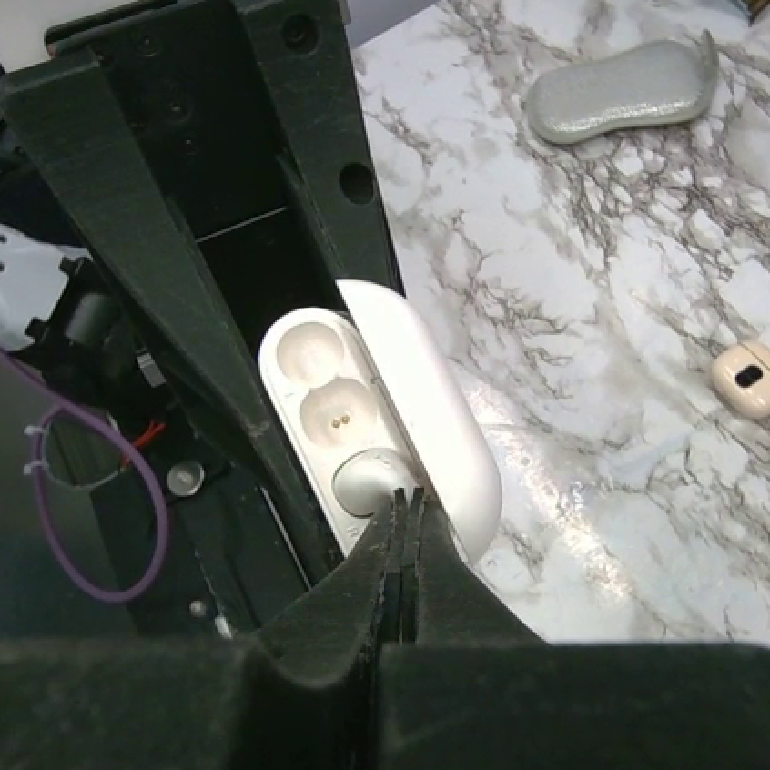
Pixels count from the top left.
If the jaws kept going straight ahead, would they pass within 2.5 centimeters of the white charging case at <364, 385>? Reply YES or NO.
YES
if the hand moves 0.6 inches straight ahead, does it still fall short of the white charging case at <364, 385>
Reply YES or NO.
YES
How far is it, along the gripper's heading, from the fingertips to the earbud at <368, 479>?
7 millimeters
